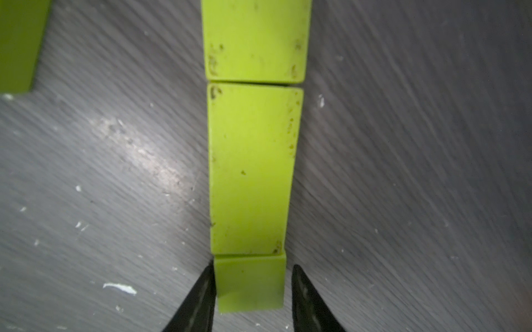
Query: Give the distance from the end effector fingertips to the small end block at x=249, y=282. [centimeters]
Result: 1.9 cm
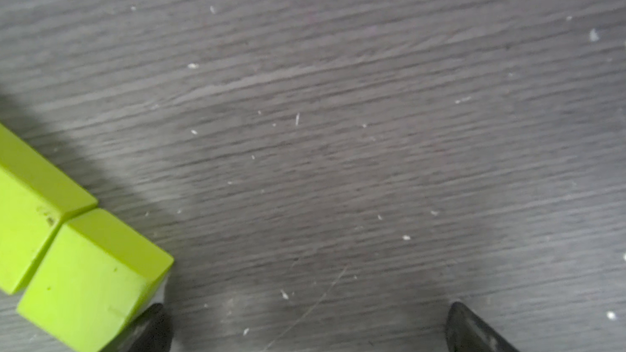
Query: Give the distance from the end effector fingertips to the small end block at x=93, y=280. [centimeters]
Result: 6.7 cm
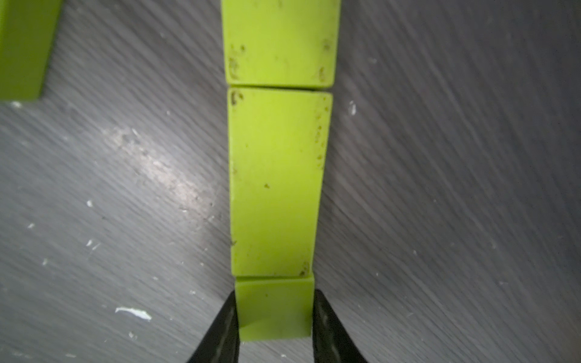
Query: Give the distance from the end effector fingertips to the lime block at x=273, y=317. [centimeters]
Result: 1.6 cm
